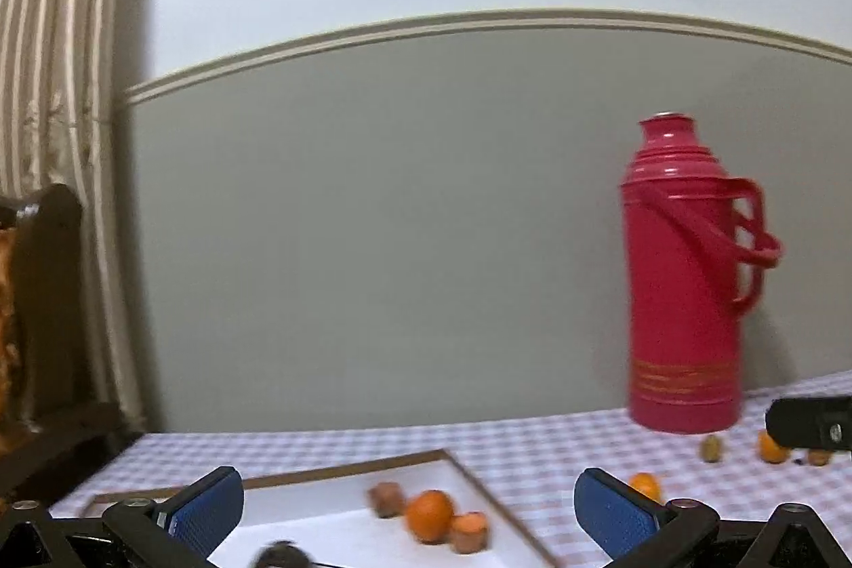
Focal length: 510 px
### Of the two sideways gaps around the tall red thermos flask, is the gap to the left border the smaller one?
no

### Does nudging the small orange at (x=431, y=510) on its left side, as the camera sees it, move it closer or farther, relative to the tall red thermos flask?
closer

